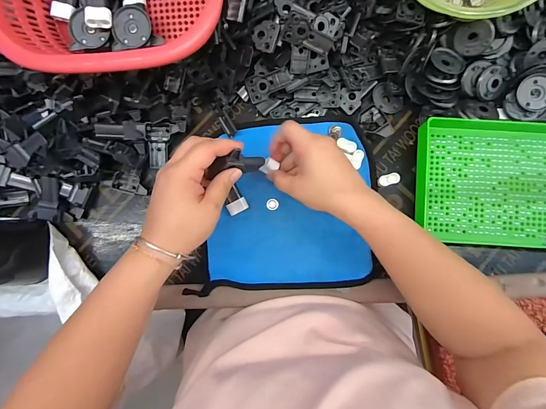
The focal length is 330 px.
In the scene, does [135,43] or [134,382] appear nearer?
[135,43]

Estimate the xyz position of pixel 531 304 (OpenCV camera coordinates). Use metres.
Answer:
(0.525, 0.203, 0.659)

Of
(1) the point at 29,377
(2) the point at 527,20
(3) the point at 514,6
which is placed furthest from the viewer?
(2) the point at 527,20

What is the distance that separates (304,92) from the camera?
1.386ft

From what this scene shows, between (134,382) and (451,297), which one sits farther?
(134,382)

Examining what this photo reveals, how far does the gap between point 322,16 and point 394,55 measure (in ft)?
0.373

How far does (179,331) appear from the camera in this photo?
514mm

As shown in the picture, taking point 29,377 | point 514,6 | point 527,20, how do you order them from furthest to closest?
point 527,20 → point 514,6 → point 29,377

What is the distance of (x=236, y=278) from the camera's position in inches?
16.29

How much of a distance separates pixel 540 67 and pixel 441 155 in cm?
14.3

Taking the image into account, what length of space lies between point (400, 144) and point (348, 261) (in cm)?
16.8

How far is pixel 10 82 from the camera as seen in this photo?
0.398 m

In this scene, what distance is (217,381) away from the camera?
0.932 ft

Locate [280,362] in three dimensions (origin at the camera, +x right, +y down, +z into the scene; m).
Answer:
(0.007, 0.147, 0.302)

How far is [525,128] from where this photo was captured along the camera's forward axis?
1.337 ft

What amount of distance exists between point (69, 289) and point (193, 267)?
14.1cm

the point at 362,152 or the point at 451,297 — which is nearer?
the point at 451,297

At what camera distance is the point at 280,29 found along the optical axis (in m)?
0.380

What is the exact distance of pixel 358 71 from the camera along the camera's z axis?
428 millimetres

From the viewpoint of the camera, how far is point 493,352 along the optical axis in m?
0.290

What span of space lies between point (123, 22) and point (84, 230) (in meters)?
0.259

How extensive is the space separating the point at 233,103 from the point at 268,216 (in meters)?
0.159

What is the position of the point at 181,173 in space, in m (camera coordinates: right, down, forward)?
(-0.080, -0.028, 0.285)
